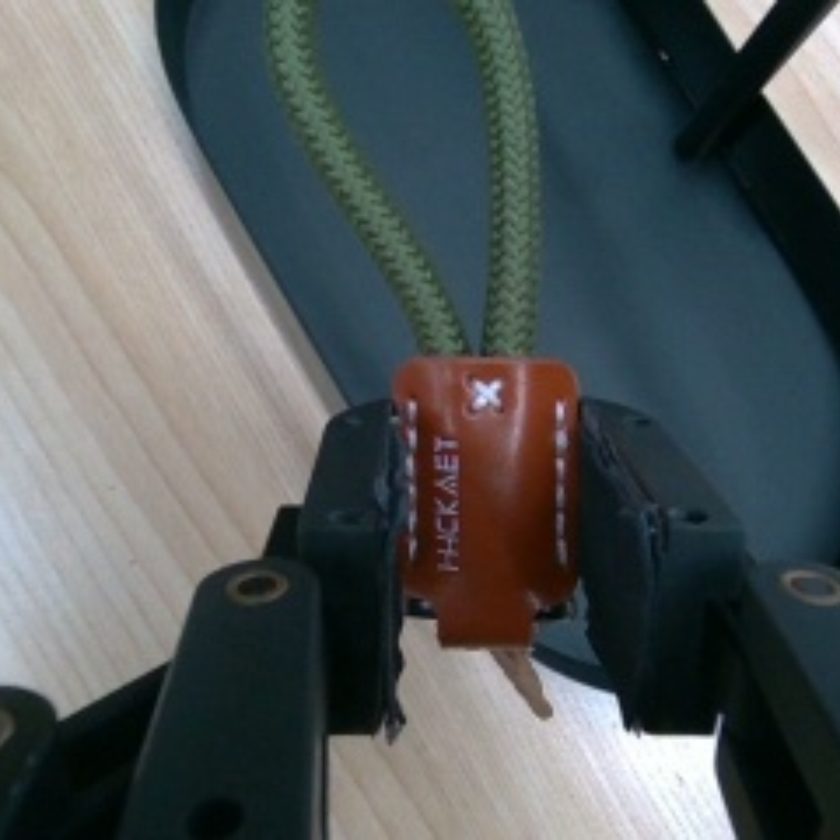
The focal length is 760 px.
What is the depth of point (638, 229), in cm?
24.9
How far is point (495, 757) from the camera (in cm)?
23.0
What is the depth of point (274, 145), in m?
0.249
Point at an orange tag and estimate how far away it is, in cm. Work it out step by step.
Position in the image: (488, 411)
Edge pixels: (484, 358), (484, 645)
Span in pixels = 645 − 358 = 287 px
Real span ≈ 3.6 cm
Distance from the camera = focal length × real span ÷ span in pixels = 760 × 3.6 ÷ 287 = 9.5 cm
